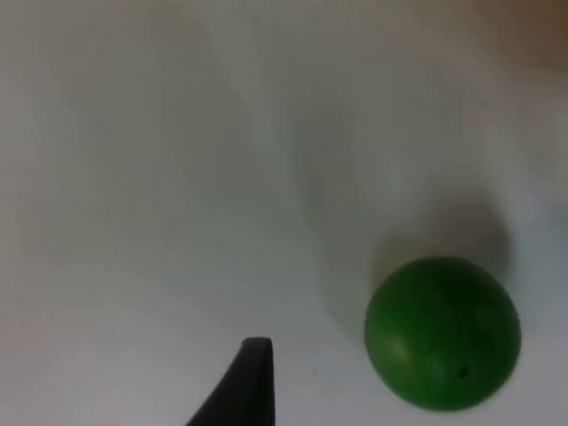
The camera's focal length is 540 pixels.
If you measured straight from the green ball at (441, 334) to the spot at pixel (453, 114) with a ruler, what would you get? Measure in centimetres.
7
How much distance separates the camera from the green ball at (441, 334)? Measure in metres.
0.14
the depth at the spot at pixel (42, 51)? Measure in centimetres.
16
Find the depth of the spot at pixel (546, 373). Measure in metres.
0.18
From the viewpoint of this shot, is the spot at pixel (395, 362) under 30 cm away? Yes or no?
Yes.
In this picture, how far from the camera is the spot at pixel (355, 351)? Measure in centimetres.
18
